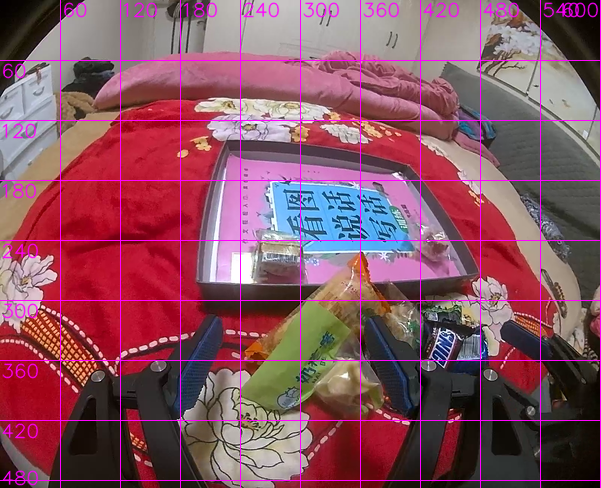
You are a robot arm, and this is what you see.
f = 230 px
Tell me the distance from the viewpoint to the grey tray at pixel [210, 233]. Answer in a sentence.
From the viewpoint of this photo, the grey tray at pixel [210, 233] is 7.9 inches away.
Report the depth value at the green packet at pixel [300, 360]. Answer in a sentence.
In camera coordinates, the green packet at pixel [300, 360] has a depth of 5.1 inches.
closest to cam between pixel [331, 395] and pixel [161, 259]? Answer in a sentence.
Comparing pixel [331, 395] and pixel [161, 259], the smaller distance from the camera belongs to pixel [331, 395].
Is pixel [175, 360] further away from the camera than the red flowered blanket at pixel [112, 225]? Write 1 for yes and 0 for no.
0
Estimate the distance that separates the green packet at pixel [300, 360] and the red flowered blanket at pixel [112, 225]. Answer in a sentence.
The estimated distance from the red flowered blanket at pixel [112, 225] to the green packet at pixel [300, 360] is 9.1 inches.
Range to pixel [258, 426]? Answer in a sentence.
Looking through the camera, pixel [258, 426] is about 4.7 inches away.
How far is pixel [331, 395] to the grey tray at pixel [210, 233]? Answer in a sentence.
The estimated distance from the grey tray at pixel [210, 233] to pixel [331, 395] is 6.5 inches.
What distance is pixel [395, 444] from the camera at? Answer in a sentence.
Pixel [395, 444] appears at a camera distance of 4.8 inches.
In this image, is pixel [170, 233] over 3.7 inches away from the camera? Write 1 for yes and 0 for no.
1
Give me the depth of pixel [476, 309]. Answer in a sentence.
The camera is separated from pixel [476, 309] by 8.4 inches.
